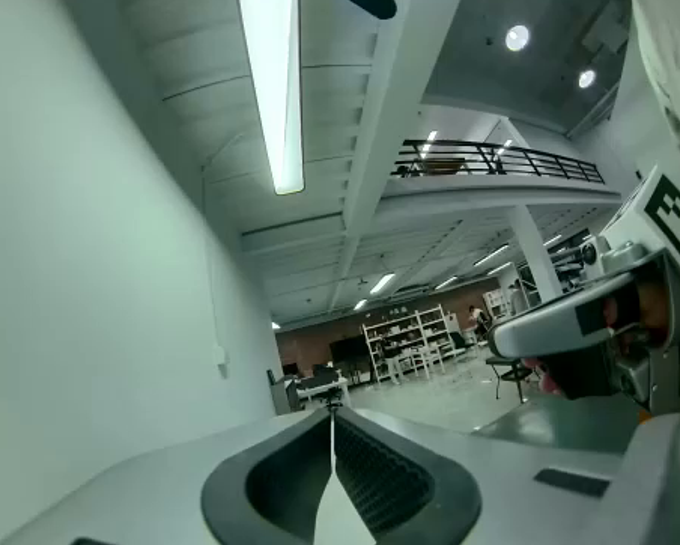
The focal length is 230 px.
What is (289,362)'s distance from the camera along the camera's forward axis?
4.287m

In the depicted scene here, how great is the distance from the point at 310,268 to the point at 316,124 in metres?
2.430

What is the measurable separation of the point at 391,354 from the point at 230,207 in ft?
14.038

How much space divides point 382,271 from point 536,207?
2.705m

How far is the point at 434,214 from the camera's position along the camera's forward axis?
2.638 metres

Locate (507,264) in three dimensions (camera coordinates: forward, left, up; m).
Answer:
(4.487, -3.742, 0.271)

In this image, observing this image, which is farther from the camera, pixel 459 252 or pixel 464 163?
pixel 459 252

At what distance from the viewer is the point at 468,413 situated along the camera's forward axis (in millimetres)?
2587

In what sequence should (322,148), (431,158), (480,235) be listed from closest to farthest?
1. (322,148)
2. (431,158)
3. (480,235)

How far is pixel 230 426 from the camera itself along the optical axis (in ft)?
2.804

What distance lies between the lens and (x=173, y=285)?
751 millimetres

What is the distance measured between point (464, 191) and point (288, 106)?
2.453 m

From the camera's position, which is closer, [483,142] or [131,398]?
[131,398]

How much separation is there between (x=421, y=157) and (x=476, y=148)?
1116 mm

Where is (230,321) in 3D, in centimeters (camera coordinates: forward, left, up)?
(130.3, 68.0, -29.4)

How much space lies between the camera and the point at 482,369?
408.0 centimetres

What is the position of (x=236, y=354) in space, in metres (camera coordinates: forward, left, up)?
(1.244, 0.628, -0.489)

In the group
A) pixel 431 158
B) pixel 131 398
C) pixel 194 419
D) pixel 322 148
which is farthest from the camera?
pixel 431 158

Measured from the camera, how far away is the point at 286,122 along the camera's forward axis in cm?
97.3

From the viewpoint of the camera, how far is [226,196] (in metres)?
1.708

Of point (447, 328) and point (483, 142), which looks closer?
point (483, 142)

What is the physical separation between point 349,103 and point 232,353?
1.672m

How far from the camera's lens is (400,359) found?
4.715 metres
